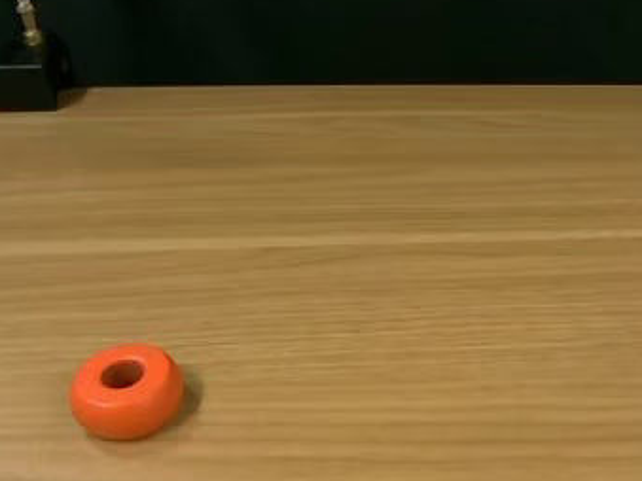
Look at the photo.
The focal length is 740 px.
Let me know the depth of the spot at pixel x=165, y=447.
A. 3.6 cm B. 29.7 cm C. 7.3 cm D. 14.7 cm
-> B
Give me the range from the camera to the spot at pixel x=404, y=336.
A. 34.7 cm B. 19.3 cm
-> A
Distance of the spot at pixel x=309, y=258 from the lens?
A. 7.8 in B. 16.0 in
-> B
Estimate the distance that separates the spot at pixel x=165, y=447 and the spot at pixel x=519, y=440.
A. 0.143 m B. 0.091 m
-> A
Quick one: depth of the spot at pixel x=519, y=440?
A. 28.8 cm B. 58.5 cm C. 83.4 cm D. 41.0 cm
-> A
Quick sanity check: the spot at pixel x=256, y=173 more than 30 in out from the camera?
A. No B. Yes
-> A
